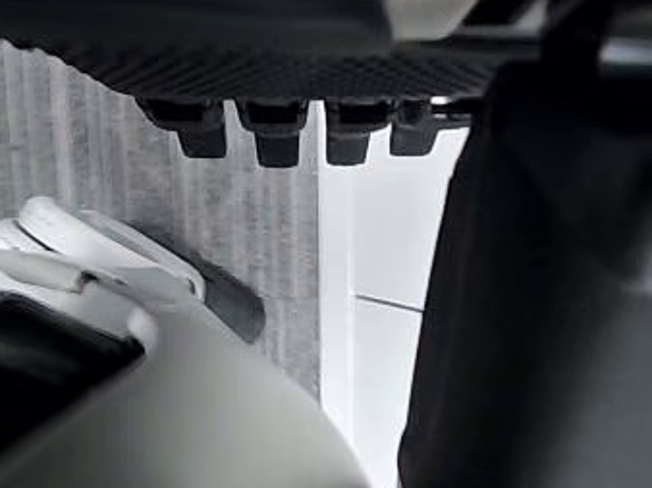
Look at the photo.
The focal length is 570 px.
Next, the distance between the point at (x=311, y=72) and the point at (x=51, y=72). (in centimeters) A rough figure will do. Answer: 61 cm
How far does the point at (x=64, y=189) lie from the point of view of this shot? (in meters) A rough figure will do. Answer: 0.59 m
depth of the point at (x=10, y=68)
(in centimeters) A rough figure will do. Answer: 58 cm
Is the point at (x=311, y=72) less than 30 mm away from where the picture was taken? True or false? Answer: False
